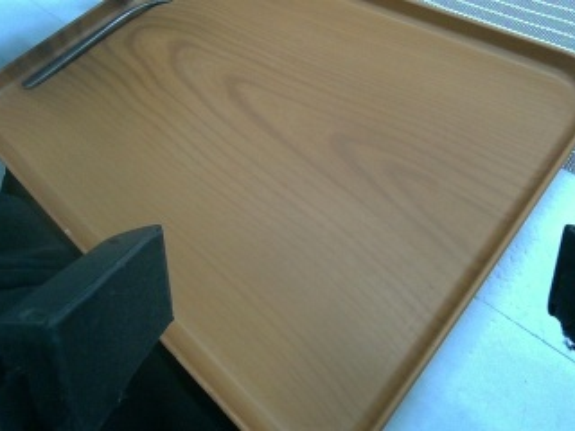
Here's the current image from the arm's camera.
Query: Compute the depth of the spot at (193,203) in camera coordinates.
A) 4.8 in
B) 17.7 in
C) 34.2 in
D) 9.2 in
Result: D
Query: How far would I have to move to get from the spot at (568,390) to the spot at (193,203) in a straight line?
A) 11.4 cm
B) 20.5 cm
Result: B
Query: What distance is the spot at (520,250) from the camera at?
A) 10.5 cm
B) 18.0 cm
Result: B
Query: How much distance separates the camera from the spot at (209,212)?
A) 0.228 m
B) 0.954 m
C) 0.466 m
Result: A
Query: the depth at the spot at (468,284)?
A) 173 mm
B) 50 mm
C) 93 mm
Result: A
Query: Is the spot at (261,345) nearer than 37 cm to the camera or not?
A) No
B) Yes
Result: B
